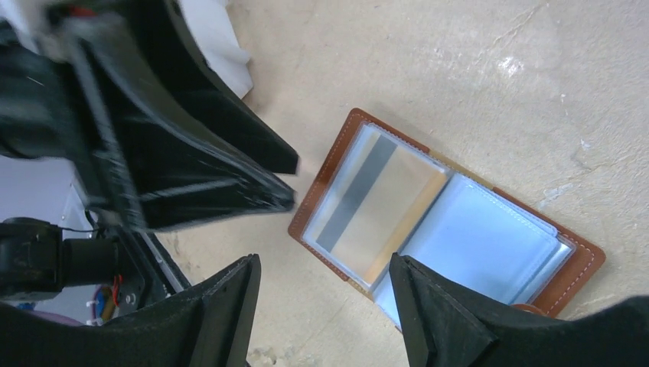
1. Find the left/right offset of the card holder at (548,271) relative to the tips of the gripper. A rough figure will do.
right 11 cm
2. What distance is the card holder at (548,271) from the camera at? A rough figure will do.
16 cm
